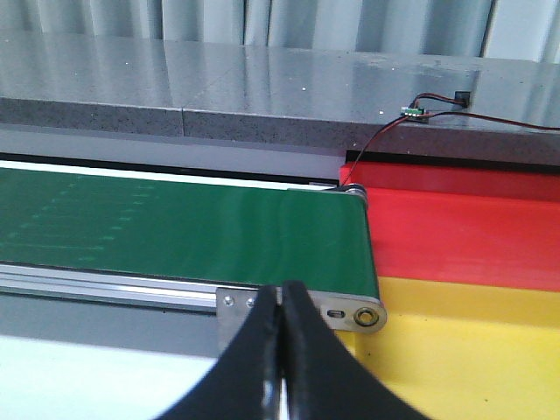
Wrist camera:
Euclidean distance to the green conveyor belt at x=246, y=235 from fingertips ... 23.4 cm
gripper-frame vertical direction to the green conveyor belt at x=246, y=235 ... down
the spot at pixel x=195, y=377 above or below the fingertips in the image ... below
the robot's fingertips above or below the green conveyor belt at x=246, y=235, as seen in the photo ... below
